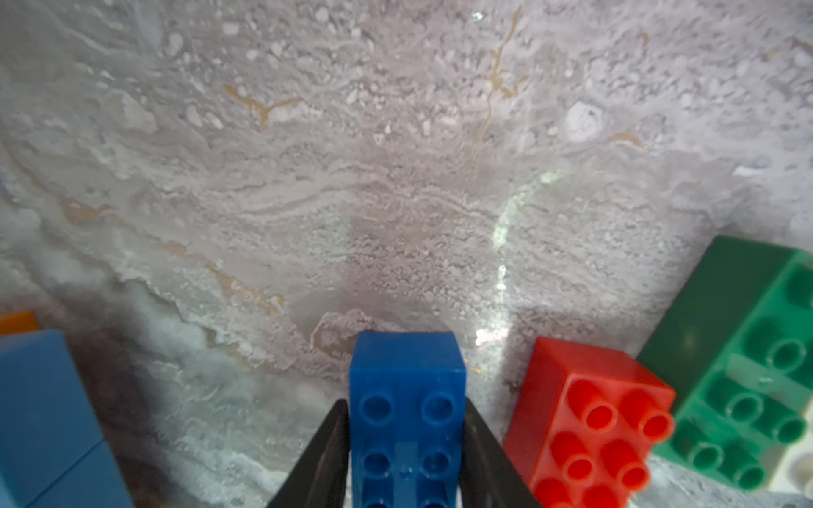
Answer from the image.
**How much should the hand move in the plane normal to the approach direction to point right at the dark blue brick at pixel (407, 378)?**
Right: 0.1 cm, up: 2.5 cm.

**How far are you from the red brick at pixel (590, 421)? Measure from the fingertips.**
5.4 cm.

